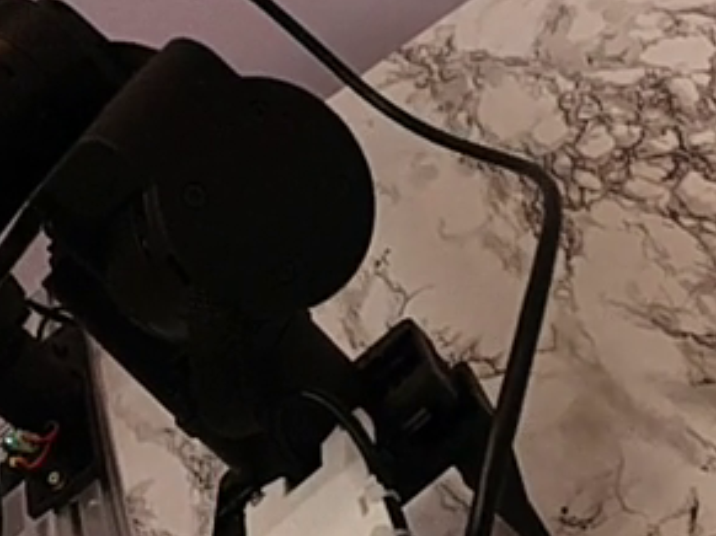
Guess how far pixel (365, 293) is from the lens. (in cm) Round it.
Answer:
52 cm.
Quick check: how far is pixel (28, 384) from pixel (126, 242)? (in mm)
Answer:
419 mm.
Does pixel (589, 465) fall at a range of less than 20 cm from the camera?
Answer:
No.
